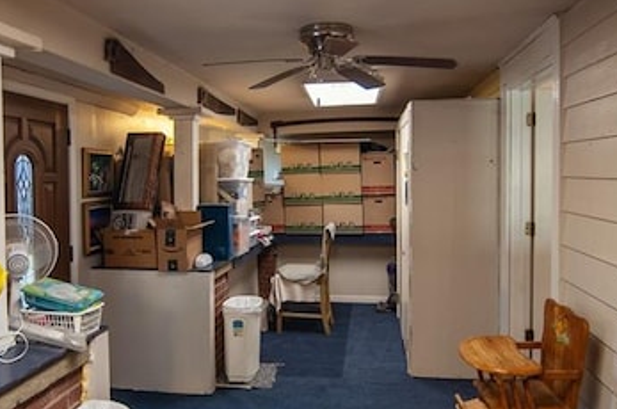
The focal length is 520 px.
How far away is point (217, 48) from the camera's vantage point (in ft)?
10.0

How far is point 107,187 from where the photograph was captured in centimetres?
378

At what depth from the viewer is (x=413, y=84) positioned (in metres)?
4.63

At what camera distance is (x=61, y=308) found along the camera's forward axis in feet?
7.00

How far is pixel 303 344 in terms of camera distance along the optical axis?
15.1ft

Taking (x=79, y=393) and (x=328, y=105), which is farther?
(x=328, y=105)

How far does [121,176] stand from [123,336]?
1176mm

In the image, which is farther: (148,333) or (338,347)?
(338,347)

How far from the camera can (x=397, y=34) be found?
2.88m

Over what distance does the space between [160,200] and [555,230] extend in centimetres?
272

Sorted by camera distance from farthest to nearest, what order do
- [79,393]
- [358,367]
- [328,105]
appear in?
[328,105] > [358,367] > [79,393]

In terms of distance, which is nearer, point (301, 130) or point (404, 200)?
point (404, 200)

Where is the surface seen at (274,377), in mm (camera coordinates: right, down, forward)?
(-256, 1253, 3782)

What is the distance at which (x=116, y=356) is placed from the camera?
3556mm

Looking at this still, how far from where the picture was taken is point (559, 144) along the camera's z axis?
2.61m

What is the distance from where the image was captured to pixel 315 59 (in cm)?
282

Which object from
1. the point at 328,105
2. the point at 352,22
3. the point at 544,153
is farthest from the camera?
the point at 328,105

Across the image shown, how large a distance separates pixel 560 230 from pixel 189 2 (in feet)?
6.74

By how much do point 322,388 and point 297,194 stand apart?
278cm

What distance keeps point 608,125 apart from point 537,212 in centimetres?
134

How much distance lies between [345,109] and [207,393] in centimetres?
362

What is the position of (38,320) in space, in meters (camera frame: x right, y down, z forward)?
(-1.15, 0.49, 2.14)

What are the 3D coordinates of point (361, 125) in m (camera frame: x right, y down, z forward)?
(0.61, -0.93, 6.10)
